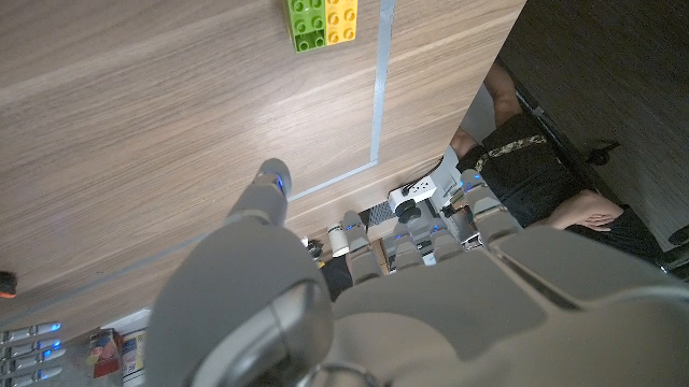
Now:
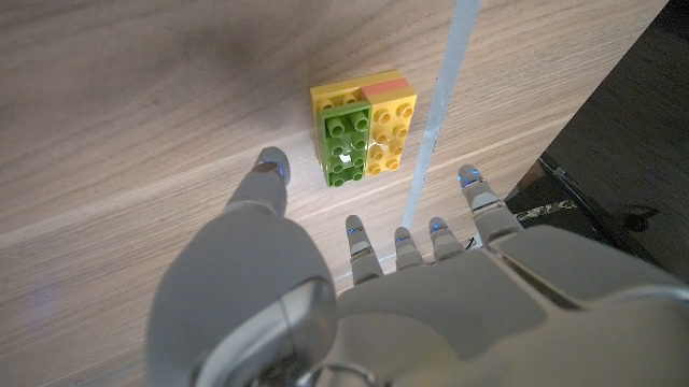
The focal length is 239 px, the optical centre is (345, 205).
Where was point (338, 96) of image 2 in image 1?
out of view
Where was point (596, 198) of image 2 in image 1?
[568, 135]
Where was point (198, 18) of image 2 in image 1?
out of view
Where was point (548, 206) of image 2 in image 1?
[520, 142]
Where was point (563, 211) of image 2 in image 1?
[534, 145]
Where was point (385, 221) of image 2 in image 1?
[356, 121]
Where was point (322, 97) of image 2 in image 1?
out of view
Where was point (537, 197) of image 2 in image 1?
[510, 132]
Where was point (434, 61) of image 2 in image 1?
out of view
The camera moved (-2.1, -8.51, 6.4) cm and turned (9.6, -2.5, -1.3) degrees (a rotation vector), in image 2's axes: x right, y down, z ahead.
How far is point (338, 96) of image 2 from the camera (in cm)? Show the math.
Same point in image 1: out of view, so can't triangulate
Depth: about 15.7 cm
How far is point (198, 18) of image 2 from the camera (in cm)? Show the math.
Same point in image 1: out of view, so can't triangulate
Depth: about 11.3 cm
